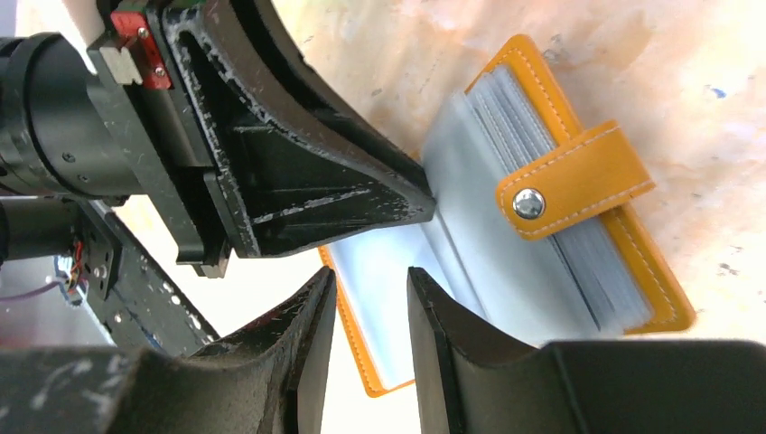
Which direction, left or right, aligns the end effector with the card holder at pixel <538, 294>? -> right
